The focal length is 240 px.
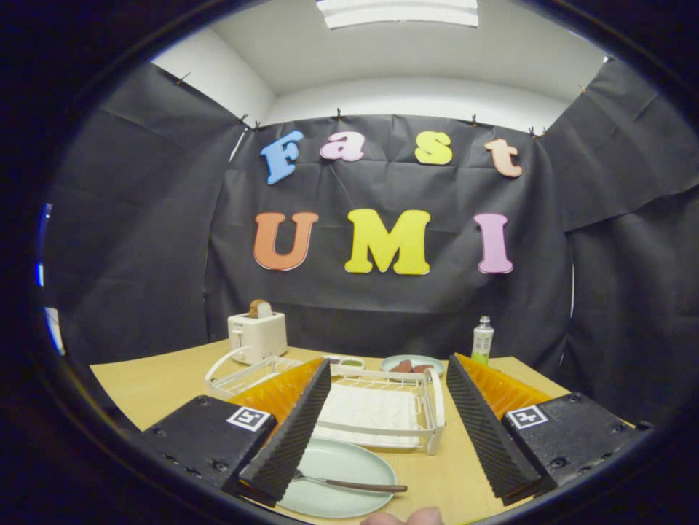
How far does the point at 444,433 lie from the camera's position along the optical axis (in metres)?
0.269

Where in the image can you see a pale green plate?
[336, 475]

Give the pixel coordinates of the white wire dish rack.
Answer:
[372, 408]

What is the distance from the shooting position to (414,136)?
0.996m

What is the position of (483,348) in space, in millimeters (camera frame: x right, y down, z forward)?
(368, 281, 543)

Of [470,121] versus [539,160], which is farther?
[470,121]

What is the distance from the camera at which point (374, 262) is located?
3.074 feet

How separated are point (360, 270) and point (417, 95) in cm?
138.4

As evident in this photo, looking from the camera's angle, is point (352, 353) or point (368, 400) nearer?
point (368, 400)

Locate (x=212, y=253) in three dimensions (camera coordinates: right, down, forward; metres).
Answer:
(-0.694, -0.056, 1.026)

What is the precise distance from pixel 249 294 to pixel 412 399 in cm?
85.8

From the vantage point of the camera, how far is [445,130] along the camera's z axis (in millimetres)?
973

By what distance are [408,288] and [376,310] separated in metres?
0.162

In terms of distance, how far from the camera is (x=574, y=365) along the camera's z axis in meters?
0.556

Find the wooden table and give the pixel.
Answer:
(157, 383)

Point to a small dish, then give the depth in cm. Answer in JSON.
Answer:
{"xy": [346, 362], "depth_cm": 70.7}

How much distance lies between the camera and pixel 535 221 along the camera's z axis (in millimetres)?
818

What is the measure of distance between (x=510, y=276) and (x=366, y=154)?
0.918m

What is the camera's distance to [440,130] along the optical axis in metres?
0.977

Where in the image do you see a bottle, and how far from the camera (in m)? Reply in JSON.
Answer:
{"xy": [482, 340], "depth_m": 0.548}

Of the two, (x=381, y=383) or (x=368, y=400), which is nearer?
(x=368, y=400)

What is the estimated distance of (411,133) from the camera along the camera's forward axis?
3.286 feet

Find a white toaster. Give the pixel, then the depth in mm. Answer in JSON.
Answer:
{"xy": [257, 335], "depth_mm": 609}
